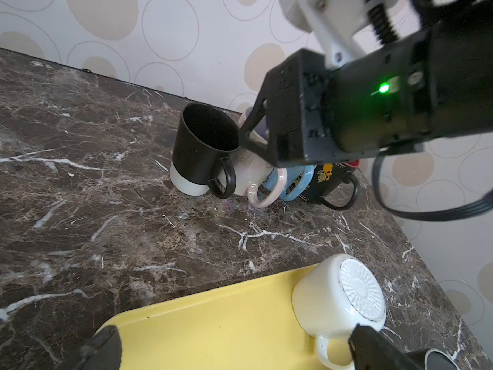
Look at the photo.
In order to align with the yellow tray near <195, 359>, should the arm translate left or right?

Left.

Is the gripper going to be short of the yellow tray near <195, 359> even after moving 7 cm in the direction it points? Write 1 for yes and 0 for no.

1

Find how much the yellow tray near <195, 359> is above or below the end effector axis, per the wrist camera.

Down by 15.4 cm.

